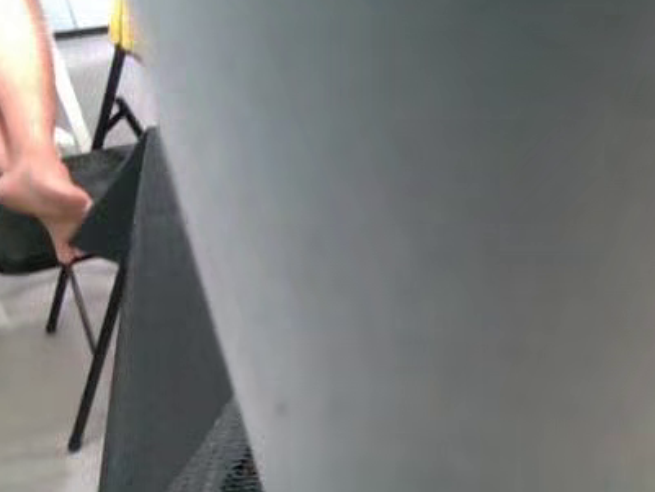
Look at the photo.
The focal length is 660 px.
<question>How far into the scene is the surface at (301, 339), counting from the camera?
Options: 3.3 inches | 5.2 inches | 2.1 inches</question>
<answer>2.1 inches</answer>
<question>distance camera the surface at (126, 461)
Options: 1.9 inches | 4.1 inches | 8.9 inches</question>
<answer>8.9 inches</answer>
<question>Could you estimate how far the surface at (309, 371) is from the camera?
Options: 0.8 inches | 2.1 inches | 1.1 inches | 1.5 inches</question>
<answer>2.1 inches</answer>
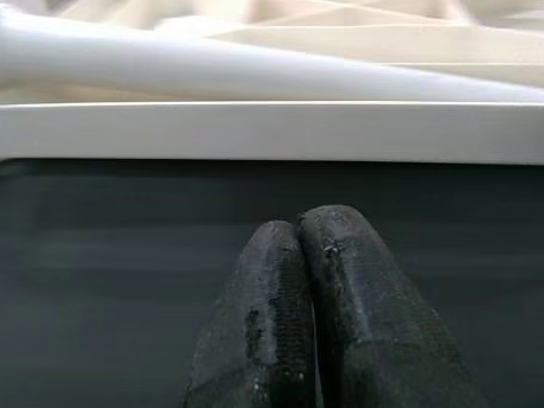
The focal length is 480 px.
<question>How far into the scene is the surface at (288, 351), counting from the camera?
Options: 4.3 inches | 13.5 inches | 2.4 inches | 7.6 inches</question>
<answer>2.4 inches</answer>
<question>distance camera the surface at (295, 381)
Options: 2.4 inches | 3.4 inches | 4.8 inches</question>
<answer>2.4 inches</answer>
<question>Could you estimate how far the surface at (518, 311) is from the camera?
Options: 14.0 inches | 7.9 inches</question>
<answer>7.9 inches</answer>
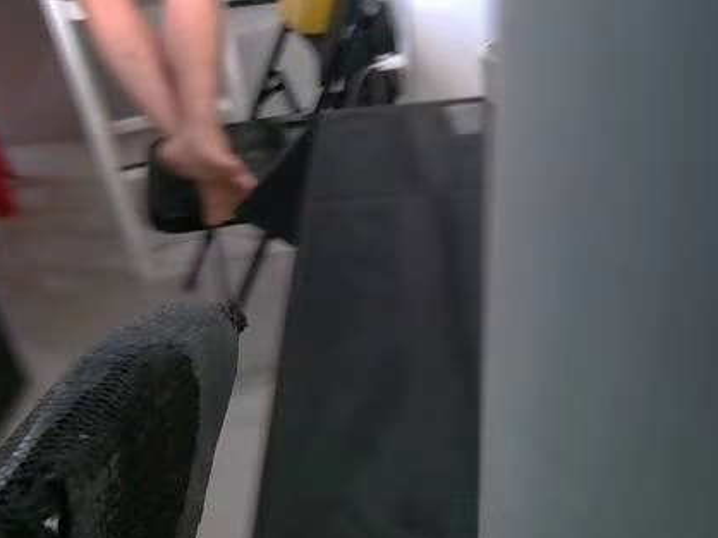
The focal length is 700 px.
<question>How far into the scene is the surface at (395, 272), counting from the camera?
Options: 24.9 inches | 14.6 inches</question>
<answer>14.6 inches</answer>
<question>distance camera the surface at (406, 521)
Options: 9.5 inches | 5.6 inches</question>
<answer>9.5 inches</answer>
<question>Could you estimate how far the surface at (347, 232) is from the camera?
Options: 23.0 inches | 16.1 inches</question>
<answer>16.1 inches</answer>
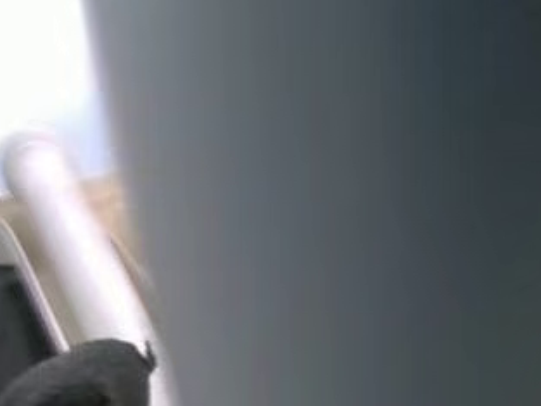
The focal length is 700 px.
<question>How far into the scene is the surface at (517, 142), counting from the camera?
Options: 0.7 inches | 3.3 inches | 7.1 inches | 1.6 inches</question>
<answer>1.6 inches</answer>
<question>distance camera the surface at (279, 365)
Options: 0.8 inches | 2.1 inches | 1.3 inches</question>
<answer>2.1 inches</answer>
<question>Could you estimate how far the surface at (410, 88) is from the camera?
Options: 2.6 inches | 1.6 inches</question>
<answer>1.6 inches</answer>
